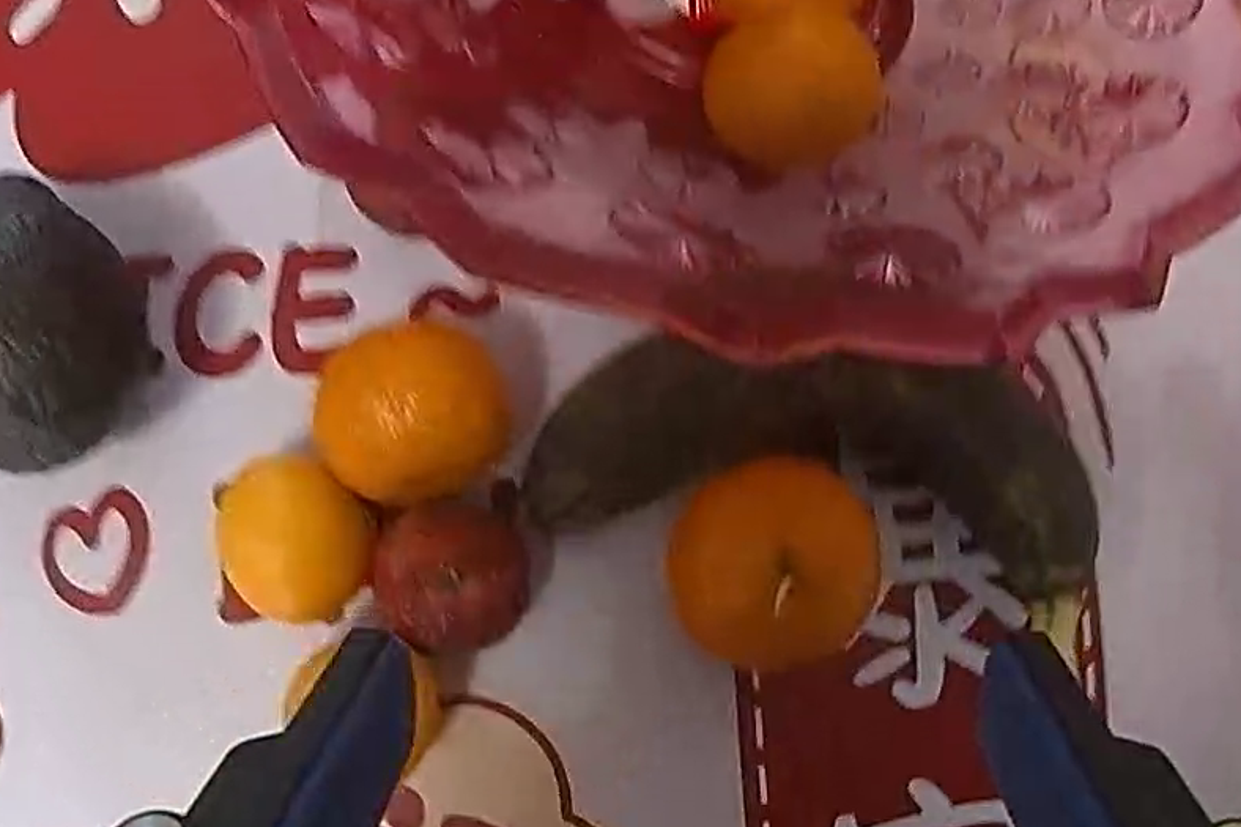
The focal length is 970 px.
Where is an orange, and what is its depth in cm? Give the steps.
Position in the image: (774, 558)
Opposite edges: (671, 593), (875, 533)
Apparent span = sqrt((875 - 671)^2 + (593 - 533)^2) = 213 px
Physical span: about 4.2 cm
Depth = focal length * physical span / apparent span = 970 * 4.2 / 213 = 19.1 cm
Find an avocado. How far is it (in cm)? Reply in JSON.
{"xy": [30, 352], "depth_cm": 15.7}
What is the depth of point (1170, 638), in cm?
23.2
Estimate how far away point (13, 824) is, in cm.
17.4
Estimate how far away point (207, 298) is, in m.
0.211
